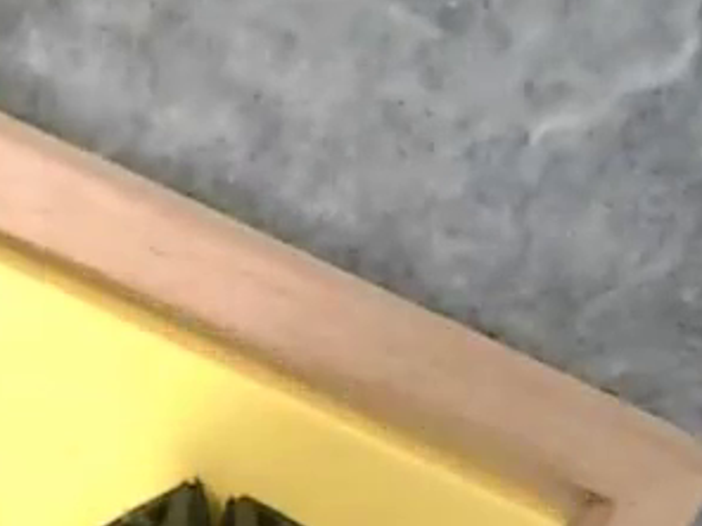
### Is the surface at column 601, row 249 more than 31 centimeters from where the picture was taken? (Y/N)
N

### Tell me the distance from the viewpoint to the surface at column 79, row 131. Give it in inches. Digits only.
4.6

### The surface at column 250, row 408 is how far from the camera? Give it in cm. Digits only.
11.9

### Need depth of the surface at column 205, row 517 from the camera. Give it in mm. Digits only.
121

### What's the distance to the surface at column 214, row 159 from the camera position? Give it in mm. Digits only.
120

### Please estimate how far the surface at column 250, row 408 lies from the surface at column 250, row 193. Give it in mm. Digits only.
24

